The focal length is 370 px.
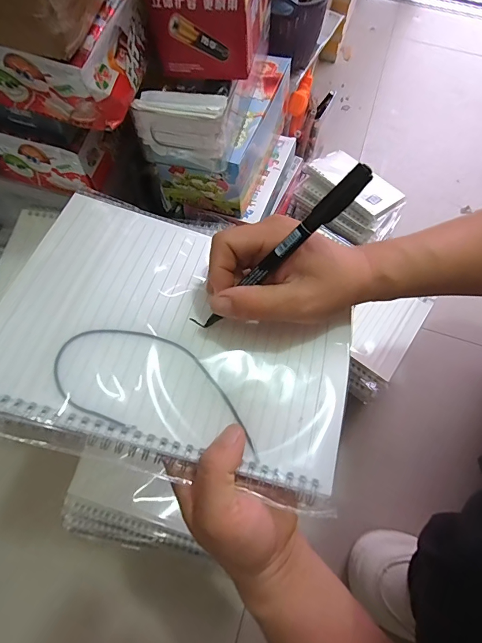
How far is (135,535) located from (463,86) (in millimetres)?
1102

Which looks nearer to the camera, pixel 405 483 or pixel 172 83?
pixel 172 83

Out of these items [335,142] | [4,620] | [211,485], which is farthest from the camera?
[335,142]

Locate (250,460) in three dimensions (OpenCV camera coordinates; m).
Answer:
(0.007, 0.089, 0.257)

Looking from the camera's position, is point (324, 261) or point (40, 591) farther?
point (40, 591)

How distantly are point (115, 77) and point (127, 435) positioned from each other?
295 millimetres

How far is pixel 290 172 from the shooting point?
2.028ft

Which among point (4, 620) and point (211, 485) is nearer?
point (211, 485)

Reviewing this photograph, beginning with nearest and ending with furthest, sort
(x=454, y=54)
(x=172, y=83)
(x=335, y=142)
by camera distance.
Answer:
(x=172, y=83)
(x=335, y=142)
(x=454, y=54)

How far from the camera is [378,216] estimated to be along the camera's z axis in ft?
1.837

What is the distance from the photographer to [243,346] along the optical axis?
0.278m

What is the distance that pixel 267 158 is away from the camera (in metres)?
0.528

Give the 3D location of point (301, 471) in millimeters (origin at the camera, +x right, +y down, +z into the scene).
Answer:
(41, 97, 257)

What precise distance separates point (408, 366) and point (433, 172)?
0.414 meters

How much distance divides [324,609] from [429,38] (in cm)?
116.8

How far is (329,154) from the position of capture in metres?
0.634

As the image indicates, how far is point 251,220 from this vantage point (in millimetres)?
490

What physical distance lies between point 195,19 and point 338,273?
10.54 inches

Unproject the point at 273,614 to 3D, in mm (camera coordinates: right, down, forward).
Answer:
(21, 180, 253)

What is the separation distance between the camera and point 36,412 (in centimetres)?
24.7

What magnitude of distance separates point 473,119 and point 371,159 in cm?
29.3

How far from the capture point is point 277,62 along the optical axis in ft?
1.569

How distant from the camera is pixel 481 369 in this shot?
0.610 m
